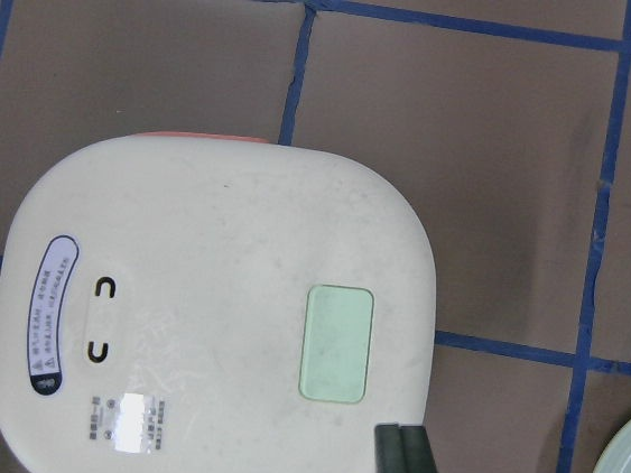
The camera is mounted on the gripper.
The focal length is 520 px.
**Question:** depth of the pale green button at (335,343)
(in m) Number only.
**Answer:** 0.203

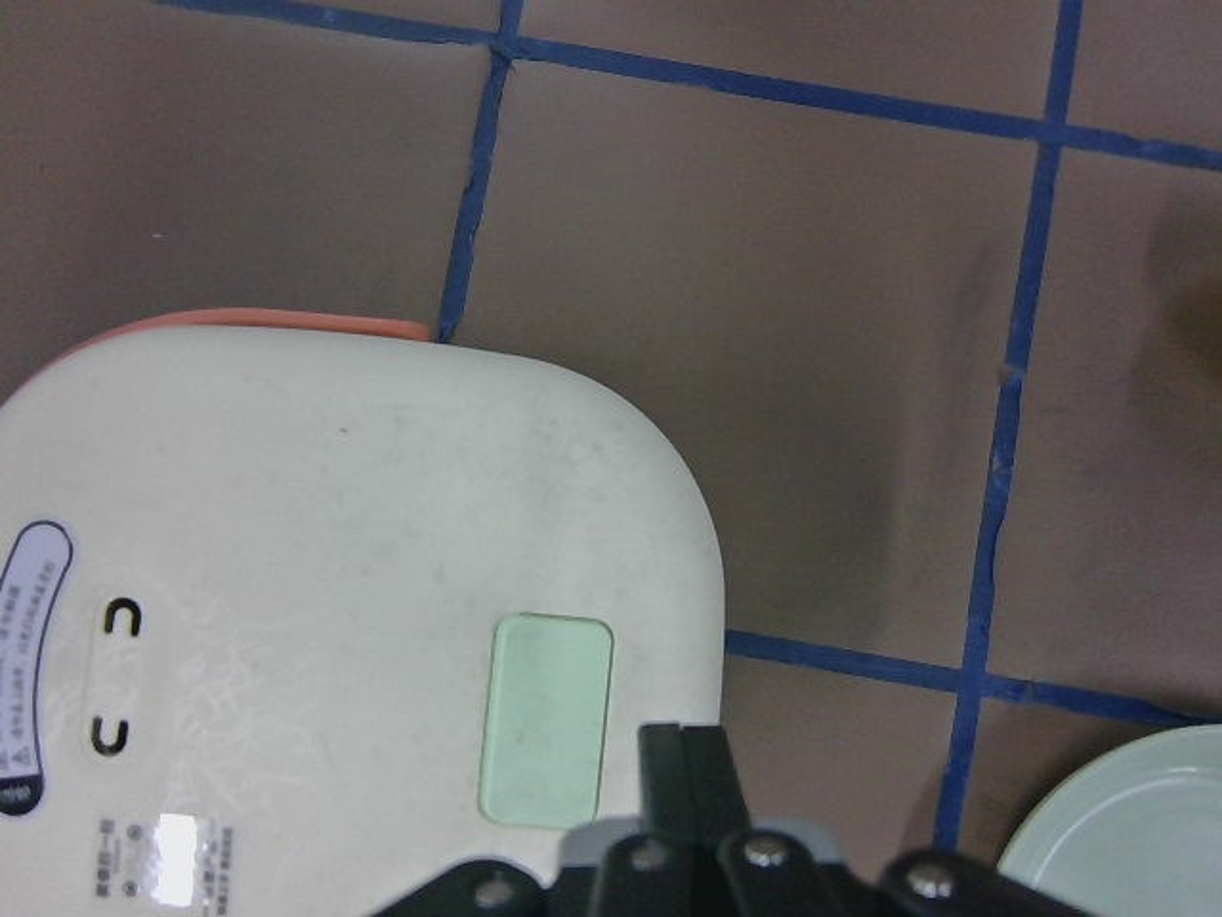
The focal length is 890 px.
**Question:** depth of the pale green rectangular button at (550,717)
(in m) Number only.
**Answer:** 0.191

